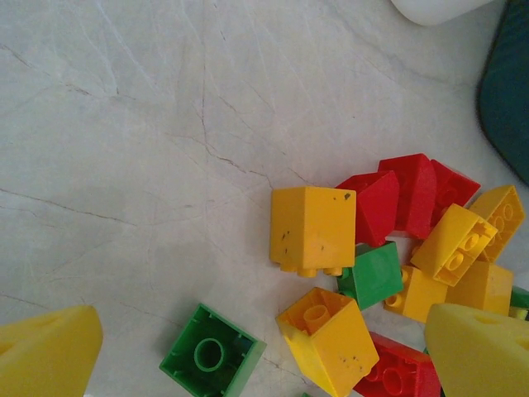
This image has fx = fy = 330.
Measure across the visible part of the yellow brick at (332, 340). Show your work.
Physical size: about 4.4 cm
Edge pixels: (295, 360), (366, 324)
Size in the image = sqrt((366 - 295)^2 + (360 - 324)^2) = 80 px
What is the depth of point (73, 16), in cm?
13.5
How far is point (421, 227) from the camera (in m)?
0.187
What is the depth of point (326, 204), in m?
0.155
